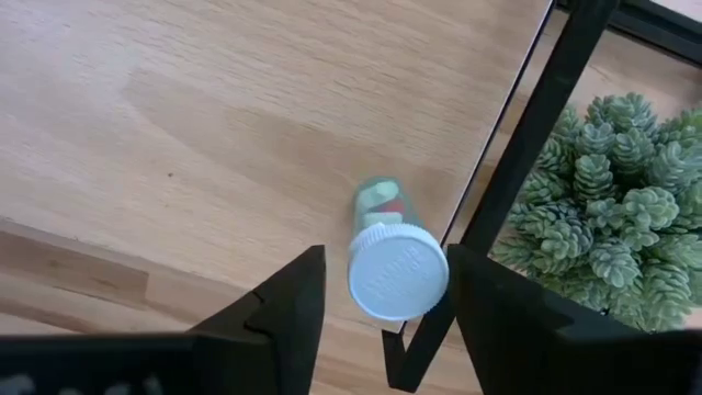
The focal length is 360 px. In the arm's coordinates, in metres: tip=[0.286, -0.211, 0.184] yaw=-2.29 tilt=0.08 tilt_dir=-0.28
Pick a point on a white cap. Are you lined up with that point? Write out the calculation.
White cap: pixel (397, 270)
Going straight down, the gripper lands at: (393, 258)
Gap right in the image ≈ 0.000 m
Gap up in the image ≈ 0.004 m
Image right, in the arm's axes = (cos(yaw), sin(yaw)) = (cos(-2.29), sin(-2.29)) = (-0.659, -0.752)
Image up, in the arm's axes = (-sin(yaw), cos(yaw)) = (0.752, -0.659)
Move = gap right · image right + gap up · image up = 0.000 · (-0.659, -0.752) + 0.004 · (0.752, -0.659) = (0.003, -0.003) m
Goal = tip + move = (0.286, -0.211) + (0.003, -0.003) = (0.289, -0.214) m
Length of the move = √(0.003² + (-0.003)²) = 0.004 m
Lined up (within 0.02 m)? 0.004 < 0.02, so yes
